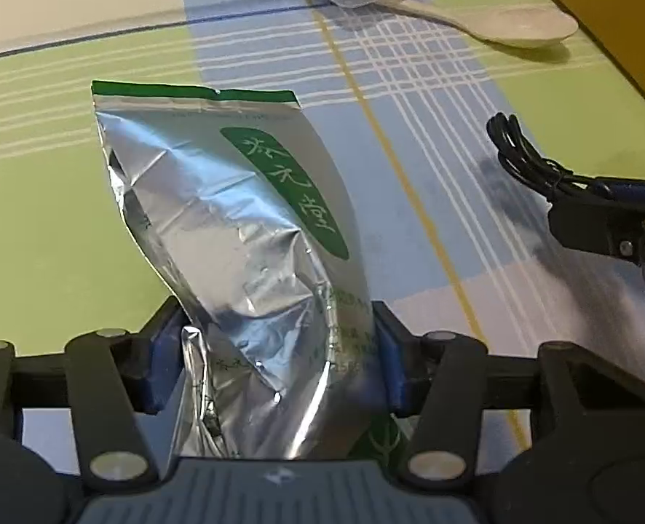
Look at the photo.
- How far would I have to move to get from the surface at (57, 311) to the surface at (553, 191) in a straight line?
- 18.3 cm.
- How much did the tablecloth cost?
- I can't tell the tablecloth's price from a photo.
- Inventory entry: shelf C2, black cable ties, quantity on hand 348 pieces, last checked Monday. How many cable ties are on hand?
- 348 pieces
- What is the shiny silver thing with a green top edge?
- It's a foil pouch with a green label and white writing.
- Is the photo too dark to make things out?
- No, it's lit well enough to see things clearly.
